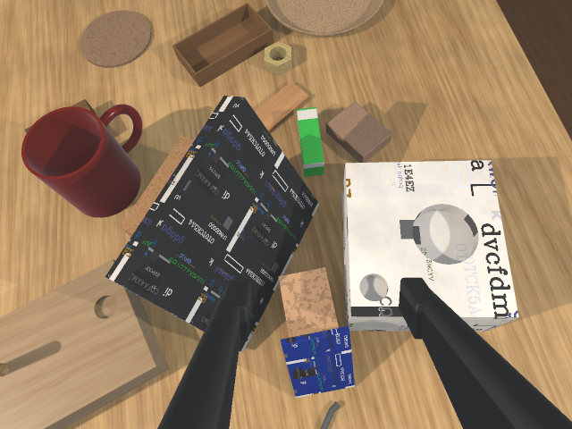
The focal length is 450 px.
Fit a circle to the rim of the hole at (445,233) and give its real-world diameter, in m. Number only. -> 0.053
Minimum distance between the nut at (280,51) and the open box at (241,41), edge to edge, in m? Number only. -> 0.013
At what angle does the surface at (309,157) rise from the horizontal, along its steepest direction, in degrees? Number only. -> 0
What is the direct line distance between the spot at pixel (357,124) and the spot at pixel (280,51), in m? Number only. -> 0.142
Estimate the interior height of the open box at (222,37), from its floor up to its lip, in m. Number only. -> 0.021
